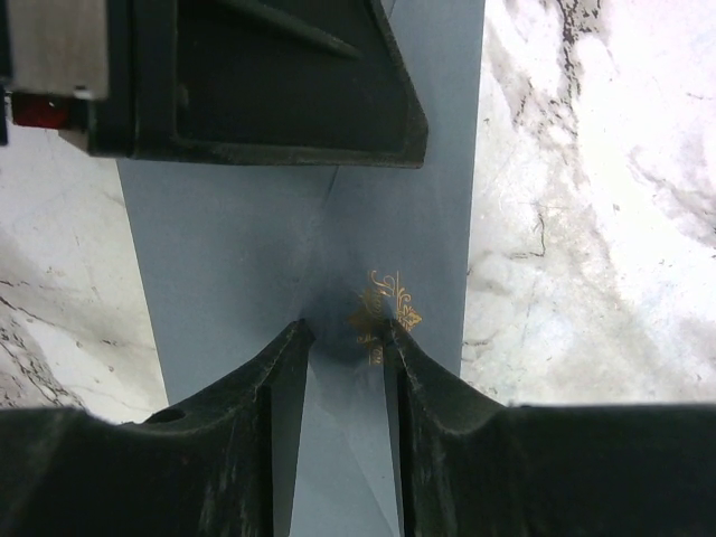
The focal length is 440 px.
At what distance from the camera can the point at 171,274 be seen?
0.495 ft

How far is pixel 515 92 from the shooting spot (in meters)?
0.12

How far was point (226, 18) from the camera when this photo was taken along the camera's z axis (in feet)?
0.23

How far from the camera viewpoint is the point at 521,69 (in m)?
0.12

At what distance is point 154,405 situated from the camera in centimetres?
17.3

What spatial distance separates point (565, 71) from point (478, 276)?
2.52 inches

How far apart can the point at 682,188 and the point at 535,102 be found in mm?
52

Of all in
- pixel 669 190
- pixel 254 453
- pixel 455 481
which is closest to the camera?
pixel 455 481

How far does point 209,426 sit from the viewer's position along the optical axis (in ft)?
0.21

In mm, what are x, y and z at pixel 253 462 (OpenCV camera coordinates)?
(-19, 33, 76)

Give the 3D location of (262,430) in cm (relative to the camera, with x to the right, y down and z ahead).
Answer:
(-1.9, 3.0, 8.3)

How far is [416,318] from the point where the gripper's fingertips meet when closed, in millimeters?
25

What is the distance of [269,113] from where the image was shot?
3.16 inches

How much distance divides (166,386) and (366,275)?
0.09 meters

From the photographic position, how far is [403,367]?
10.0cm

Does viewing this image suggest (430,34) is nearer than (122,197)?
Yes

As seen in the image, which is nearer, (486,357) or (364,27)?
(364,27)

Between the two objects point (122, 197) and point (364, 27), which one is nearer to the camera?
point (364, 27)

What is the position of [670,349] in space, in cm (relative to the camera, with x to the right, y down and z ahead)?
(10.5, 2.6, 14.7)

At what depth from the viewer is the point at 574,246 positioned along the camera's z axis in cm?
13.7

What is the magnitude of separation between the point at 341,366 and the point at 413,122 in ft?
0.29

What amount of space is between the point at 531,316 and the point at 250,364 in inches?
3.69

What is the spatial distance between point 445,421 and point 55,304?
15.6 centimetres

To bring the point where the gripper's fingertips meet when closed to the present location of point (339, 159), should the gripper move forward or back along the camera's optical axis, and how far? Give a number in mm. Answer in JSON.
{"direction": "back", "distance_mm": 53}

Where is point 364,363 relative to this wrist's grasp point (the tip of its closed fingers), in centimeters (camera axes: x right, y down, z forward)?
(0.7, 1.3, 0.8)

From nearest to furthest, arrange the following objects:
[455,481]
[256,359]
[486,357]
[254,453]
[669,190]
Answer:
[455,481], [254,453], [256,359], [669,190], [486,357]

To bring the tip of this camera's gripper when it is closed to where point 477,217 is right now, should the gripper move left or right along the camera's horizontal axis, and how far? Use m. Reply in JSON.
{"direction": "right", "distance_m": 0.042}
